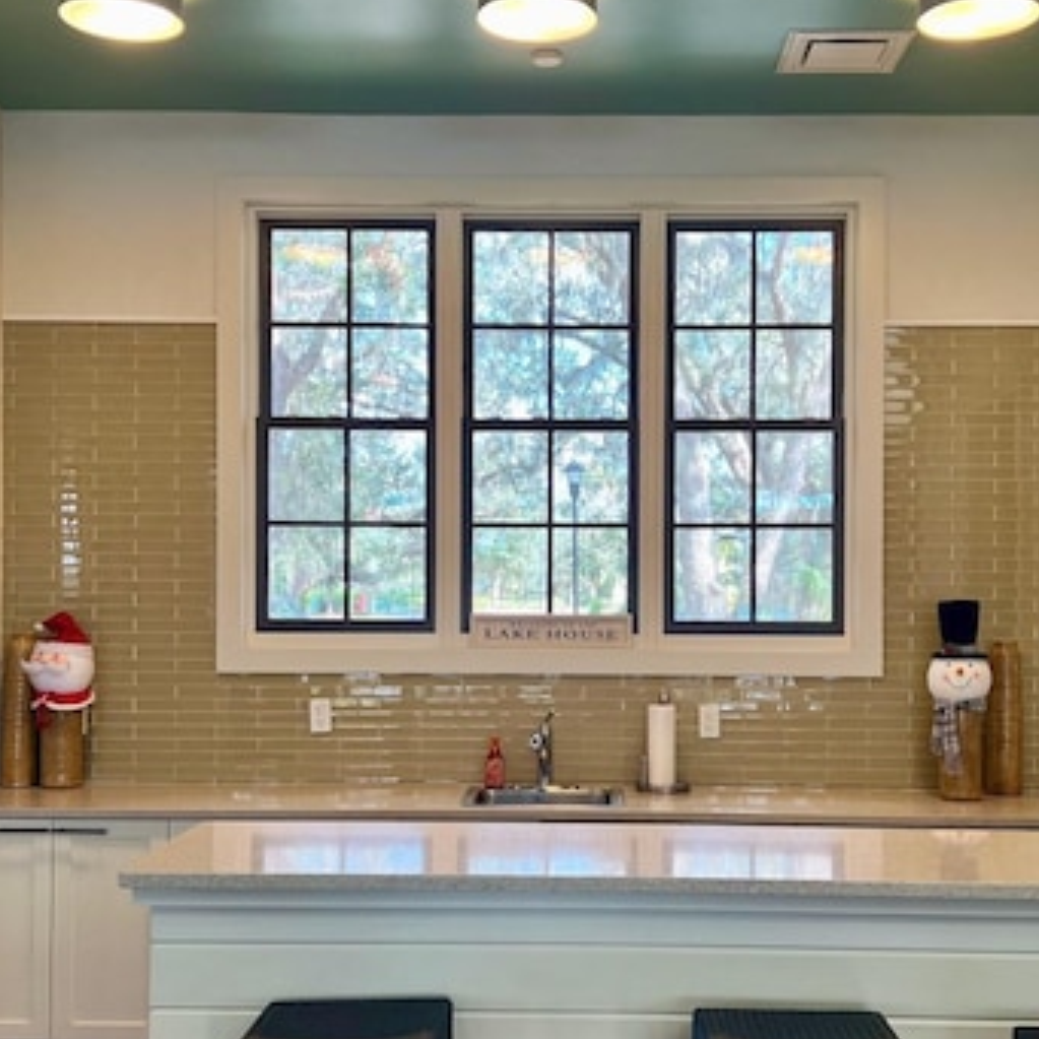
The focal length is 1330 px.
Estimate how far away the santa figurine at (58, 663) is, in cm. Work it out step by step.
Opposite edges: (55, 611), (77, 715)
Physical span ~ 34.0 cm
Span in the image = sqrt((77 - 55)**2 + (715 - 611)**2) = 106 px
Distance from the camera = focal length * physical span / span in the image = 1330 * 34.0 / 106 = 426.6 cm
